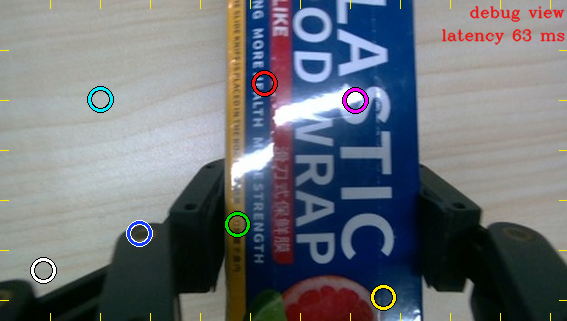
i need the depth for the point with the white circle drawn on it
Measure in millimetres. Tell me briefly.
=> 117 mm from the camera.
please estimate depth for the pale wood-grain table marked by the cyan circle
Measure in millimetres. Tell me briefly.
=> Around 121 mm.
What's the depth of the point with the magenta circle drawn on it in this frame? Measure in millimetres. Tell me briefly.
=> Estimated at 77 mm.
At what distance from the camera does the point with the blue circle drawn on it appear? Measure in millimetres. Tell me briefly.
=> Close to 65 mm.
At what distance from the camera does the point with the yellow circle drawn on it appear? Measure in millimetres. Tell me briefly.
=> About 73 mm from the camera.
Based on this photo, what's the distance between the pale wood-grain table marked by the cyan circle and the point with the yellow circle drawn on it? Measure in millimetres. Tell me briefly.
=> Estimated: 128 mm.
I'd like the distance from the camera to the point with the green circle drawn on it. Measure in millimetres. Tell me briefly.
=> Roughly 73 mm from the viewpoint.
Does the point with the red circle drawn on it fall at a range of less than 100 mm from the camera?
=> Yes
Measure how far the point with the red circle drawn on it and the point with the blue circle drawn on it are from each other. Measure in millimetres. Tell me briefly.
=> Somewhere around 47 mm.
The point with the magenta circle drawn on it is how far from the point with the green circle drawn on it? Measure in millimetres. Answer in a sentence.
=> The distance is about 44 mm.
